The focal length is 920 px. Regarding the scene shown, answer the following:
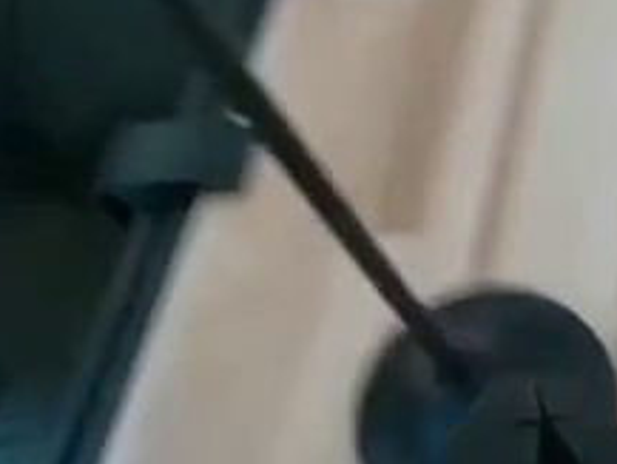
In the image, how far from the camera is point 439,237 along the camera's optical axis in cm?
26.3

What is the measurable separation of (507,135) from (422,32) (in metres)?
0.057

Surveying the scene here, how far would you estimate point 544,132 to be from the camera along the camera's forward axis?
267 mm

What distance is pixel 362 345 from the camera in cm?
25.4

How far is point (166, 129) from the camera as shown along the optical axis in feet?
1.055

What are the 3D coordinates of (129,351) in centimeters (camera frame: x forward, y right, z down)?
(28.7, -5.2, 3.6)

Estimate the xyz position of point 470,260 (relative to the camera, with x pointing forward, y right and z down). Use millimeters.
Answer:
(255, 46, 8)

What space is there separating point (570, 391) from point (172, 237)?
141mm

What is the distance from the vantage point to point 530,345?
228 millimetres

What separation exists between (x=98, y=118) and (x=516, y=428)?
2.090 feet

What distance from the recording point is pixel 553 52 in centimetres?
28.2

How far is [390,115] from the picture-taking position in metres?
0.295

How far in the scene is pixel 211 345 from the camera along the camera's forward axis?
275 millimetres

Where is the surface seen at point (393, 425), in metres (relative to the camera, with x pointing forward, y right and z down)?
(0.228, 0.022, 0.048)

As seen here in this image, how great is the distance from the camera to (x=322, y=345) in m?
0.259

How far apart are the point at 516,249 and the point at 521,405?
162 mm

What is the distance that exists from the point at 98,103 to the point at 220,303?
444mm

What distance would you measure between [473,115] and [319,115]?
0.053m
